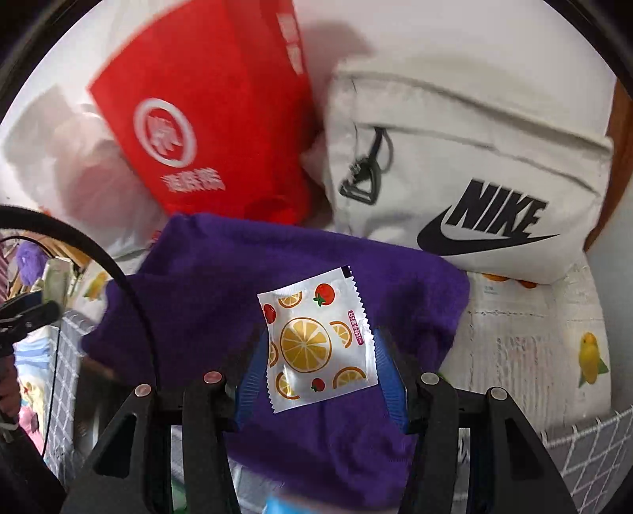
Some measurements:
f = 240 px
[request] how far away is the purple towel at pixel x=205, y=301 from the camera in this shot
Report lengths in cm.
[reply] Around 24.0 cm.
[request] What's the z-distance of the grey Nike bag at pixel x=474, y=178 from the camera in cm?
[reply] Estimated at 14.8 cm.
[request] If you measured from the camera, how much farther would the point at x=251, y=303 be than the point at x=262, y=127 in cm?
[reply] 6.7 cm.
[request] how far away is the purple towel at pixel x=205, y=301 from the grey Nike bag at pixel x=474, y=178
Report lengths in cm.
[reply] Approximately 27.7 cm.
